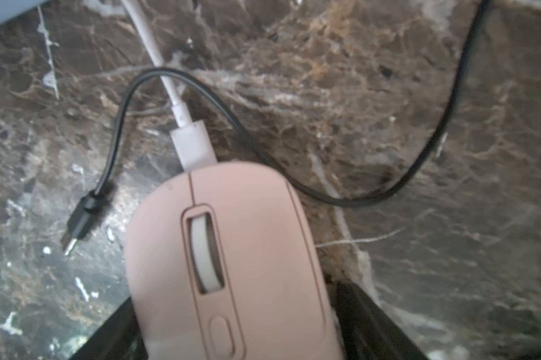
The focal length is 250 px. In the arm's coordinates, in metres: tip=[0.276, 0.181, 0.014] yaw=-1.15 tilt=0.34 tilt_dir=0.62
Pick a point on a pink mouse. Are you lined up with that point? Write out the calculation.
Pink mouse: at (230, 275)
Spot straight below the gripper: (247, 299)
Gap right in the image ≈ -0.004 m
Gap up in the image ≈ 0.024 m
Image right, in the arm's axes = (cos(yaw), sin(yaw)) = (cos(-1.15), sin(-1.15)) = (0.408, -0.913)
Image up, in the arm's axes = (-sin(yaw), cos(yaw)) = (0.913, 0.408)
Move = gap right × image right + gap up × image up = -0.004 × (0.408, -0.913) + 0.024 × (0.913, 0.408) = (0.020, 0.013) m
Goal = tip + move = (0.276, 0.181) + (0.020, 0.013) = (0.296, 0.194) m
Length of the move = √(0.020² + 0.013²) = 0.024 m
Lined up (within 0.02 m)? 0.024 ≥ 0.02, so no
